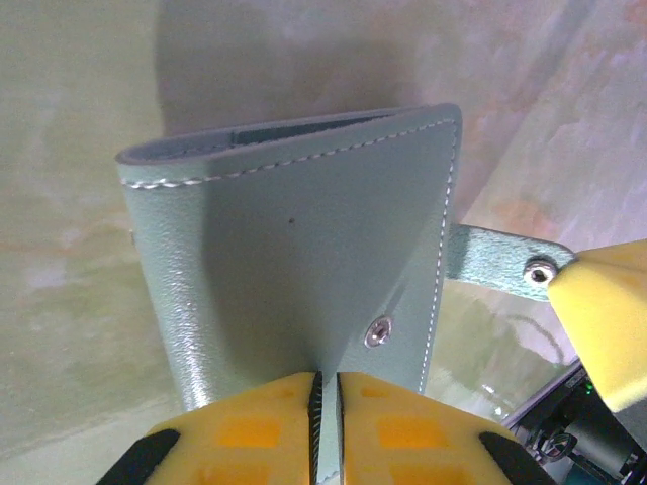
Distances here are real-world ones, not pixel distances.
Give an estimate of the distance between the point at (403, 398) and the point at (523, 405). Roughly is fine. ~0.31 metres
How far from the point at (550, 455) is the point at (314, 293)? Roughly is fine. ~0.42 metres
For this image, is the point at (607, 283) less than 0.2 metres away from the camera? Yes
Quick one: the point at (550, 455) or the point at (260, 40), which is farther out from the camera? The point at (550, 455)
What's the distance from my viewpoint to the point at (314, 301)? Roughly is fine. ~0.08 metres
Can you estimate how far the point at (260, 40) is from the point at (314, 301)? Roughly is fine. ~0.05 metres
